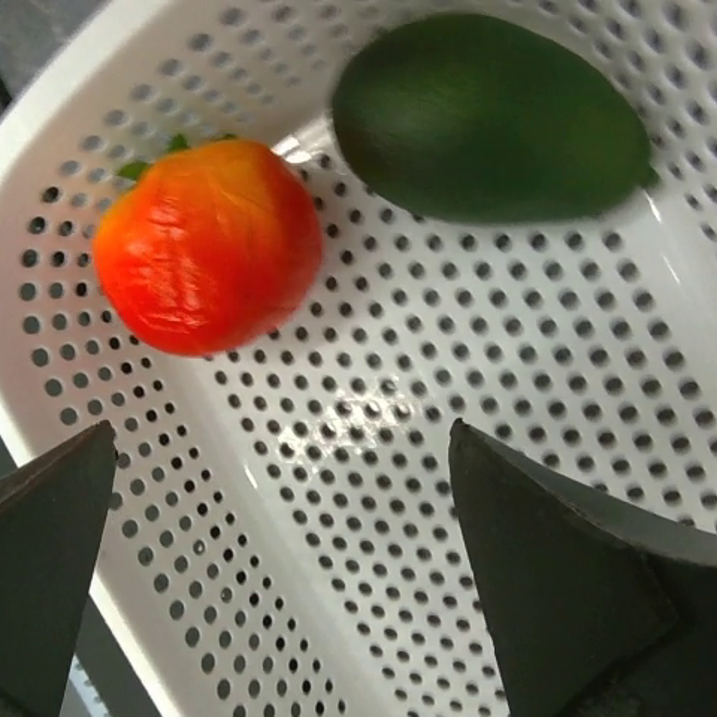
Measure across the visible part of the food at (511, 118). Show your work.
Physical size ≈ 8.8 cm
Endpoints: (333, 118), (638, 118)
Size in pixels = 638 - 333 = 305 px
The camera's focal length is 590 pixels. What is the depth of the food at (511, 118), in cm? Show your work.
Depth = focal length * physical size / size in pixels = 590 * 8.8 / 305 = 17.0 cm
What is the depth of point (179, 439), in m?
0.250
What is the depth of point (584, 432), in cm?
21.9
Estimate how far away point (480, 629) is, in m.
0.248
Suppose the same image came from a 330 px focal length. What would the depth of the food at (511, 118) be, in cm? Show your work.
Depth = focal length * physical size / size in pixels = 330 * 8.8 / 305 = 9.5 cm
